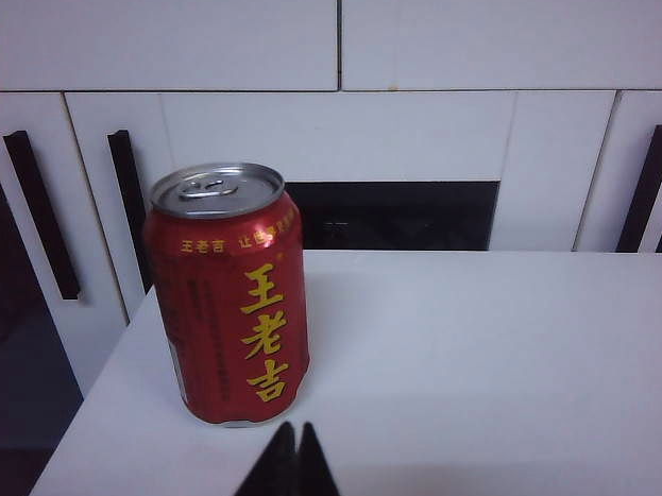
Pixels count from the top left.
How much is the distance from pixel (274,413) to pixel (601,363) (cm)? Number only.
17.5
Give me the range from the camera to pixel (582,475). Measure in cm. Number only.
20.2
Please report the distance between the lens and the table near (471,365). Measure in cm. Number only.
25.7
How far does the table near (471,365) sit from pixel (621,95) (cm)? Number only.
22.9
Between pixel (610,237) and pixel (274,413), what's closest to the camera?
pixel (274,413)
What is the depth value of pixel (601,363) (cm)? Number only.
25.8
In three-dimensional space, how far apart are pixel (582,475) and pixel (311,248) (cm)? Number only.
26.0
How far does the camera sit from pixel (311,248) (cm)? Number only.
41.1
